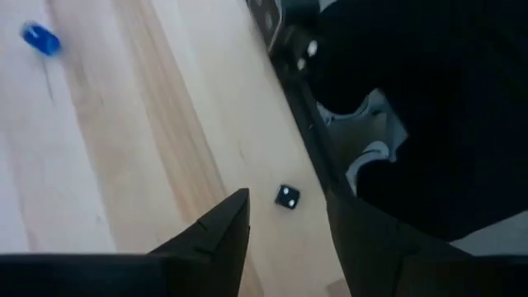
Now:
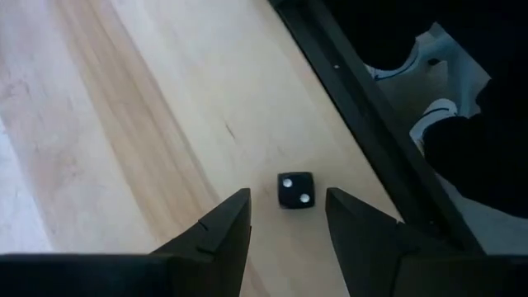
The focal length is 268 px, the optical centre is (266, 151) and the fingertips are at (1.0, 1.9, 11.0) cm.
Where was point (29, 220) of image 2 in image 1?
[92, 199]
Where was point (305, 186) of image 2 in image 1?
[294, 195]
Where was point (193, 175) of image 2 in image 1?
[213, 179]
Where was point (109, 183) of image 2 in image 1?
[155, 180]
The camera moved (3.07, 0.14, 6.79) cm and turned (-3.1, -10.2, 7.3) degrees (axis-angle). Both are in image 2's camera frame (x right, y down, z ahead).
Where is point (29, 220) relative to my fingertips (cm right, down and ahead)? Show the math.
In image 1: (92, 199)
Lens distortion: small
With the camera's turn undone = (92, 199) rotated by (3.1, 10.2, -7.3) degrees = (160, 197)
Shift in x = 160 − 29 = 131 px
Pixels from centre = 160 − 266 = -106 px
Depth = (focal length × move right − pixels from centre × move ahead) ÷ shift = (268 × 3.07 − (-106) × 6.79) ÷ 131 = (822.76 − (-719.74)) ÷ 131 = 1542.5 ÷ 131 = 11.8 cm
Right of the camera ≈ -10.6 cm
Down from the camera ≈ 3.1 cm
Offset = (right, down, depth) − fingertips = (-10.6, 3.1, 11.8) − (1.0, 1.9, 11.0) = (-11.6, 1.2, 0.8) cm
Between the fingers? no
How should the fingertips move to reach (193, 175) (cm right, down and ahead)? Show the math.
In image 1: (213, 179)
Lens distortion: small
With the camera's turn undone = (213, 179) rotated by (3.1, 10.2, -7.3) degrees = (264, 167)
Shift in x = 264 − 193 = 71 px
Pixels from centre = 264 − 266 = -2 px
Depth = (focal length × move right − pixels from centre × move ahead) ÷ shift = (268 × 3.07 − (-2) × 6.79) ÷ 71 = (822.76 − (-13.58)) ÷ 71 = 836.34 ÷ 71 = 11.8 cm
Right of the camera = (x − centre x) × depth ÷ focal length = (193 − 266) × 11.8 ÷ 268 = -3.2 cm
Down from the camera = (y − centre y) × depth ÷ focal length = (175 − 151) × 11.8 ÷ 268 = 1.1 cm
Offset = (right, down, depth) − fingertips = (-3.2, 1.1, 11.8) − (1.0, 1.9, 11.0) = (-4.2, -0.8, 0.8) cm
Between the fingers? maybe
